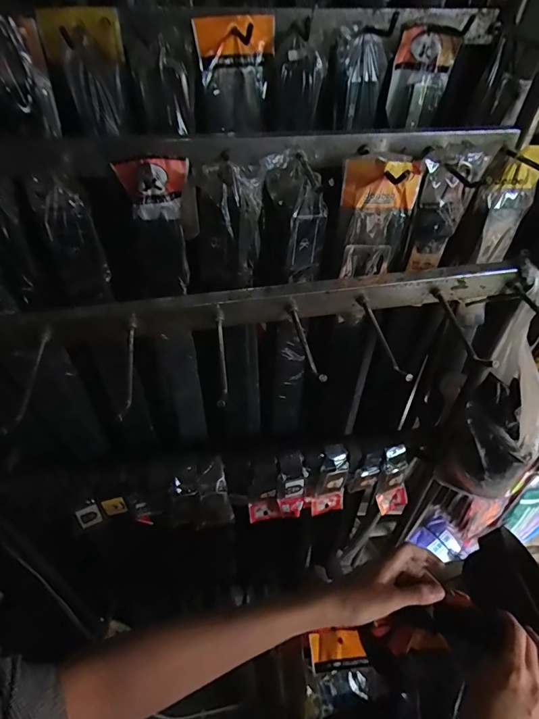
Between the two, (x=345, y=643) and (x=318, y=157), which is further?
(x=345, y=643)

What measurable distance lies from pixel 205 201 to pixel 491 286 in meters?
0.281

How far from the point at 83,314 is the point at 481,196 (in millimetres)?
410

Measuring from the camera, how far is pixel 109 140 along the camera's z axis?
0.403 m

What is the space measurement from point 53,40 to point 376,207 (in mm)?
326

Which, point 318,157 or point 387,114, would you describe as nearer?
point 318,157

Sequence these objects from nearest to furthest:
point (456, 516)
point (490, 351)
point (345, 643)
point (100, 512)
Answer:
point (490, 351) < point (345, 643) < point (100, 512) < point (456, 516)

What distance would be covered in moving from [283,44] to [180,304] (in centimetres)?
29.2

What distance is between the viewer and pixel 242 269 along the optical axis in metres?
0.407

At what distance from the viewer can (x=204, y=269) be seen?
0.397 m

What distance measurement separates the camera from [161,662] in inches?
12.89

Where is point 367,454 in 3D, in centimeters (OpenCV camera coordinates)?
(14.0, 13.6, 57.5)

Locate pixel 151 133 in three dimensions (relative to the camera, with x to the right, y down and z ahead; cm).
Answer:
(-12.4, -23.7, 42.0)

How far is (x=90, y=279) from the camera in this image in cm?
37.8

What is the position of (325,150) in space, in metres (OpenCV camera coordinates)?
(0.053, -0.198, 0.379)

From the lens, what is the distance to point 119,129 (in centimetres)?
40.8

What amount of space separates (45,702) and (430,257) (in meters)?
0.491

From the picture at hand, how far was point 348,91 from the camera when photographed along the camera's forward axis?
16.77 inches

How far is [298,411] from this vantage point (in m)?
0.579

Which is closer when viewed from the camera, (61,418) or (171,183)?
(171,183)

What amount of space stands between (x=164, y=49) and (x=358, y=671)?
28.30 inches

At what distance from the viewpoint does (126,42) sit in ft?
1.228

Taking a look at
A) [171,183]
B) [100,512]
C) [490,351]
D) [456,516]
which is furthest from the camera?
[456,516]
